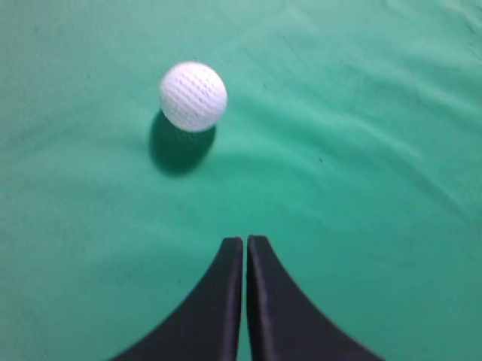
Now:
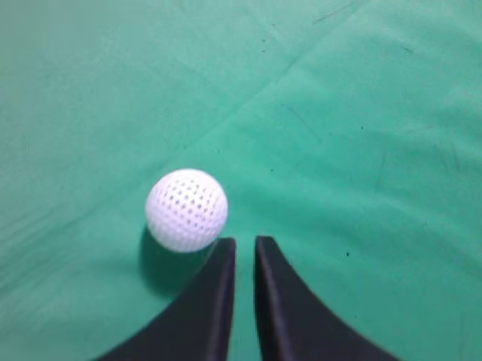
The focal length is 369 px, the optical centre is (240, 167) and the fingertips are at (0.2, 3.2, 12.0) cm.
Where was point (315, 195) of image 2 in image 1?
[299, 110]
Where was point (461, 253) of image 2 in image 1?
[415, 172]
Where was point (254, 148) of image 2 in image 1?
[251, 66]
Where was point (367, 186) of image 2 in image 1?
[341, 109]
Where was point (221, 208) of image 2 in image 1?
[222, 96]
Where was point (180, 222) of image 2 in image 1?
[187, 102]
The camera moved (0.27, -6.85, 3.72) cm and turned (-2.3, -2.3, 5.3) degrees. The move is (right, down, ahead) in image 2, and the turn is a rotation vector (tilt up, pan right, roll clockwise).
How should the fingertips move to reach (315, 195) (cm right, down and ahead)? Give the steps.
Match in image 1: (299, 110)
Lens distortion: small
Without the rotation = (299, 110) rotated by (2.3, 2.3, -5.3) degrees = (308, 88)
Disparity in y = 88 - 195 = -107 px
Pixels from centre = 88 - 167 = -79 px
Depth = (focal length · move down - pixels from centre · move ahead) / disparity = (369 · (-6.85) - (-79) · 3.72) / (-107) = (-2527.65 - (-293.88)) / (-107) = -2233.77 / (-107) = 20.9 cm
Right of the camera = (x - centre x) · depth / focal length = (315 - 240) · 20.9 / 369 = 4.2 cm
Down from the camera = (y - centre y) · depth / focal length = (195 - 167) · 20.9 / 369 = 1.6 cm
Offset = (right, down, depth) - fingertips = (4.2, 1.6, 20.9) - (0.2, 3.2, 12.0) = (4.0, -1.6, 8.9) cm
If I closed now, would that point be between the fingertips? no
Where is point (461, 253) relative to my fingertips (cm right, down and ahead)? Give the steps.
Match in image 1: (415, 172)
Lens distortion: small
Without the rotation = (415, 172) rotated by (2.3, 2.3, -5.3) degrees = (433, 140)
Disparity in y = 140 - 253 = -113 px
Pixels from centre = 140 - 167 = -27 px
Depth = (focal length · move down - pixels from centre · move ahead) / disparity = (369 · (-6.85) - (-27) · 3.72) / (-113) = (-2527.65 - (-100.44)) / (-113) = -2427.21 / (-113) = 21.5 cm
Right of the camera ≈ 12.7 cm
Down from the camera ≈ 4.9 cm
Offset = (right, down, depth) - fingertips = (12.7, 4.9, 21.5) - (0.2, 3.2, 12.0) = (12.5, 1.7, 9.5) cm
If I closed now, would that point be between the fingertips? no
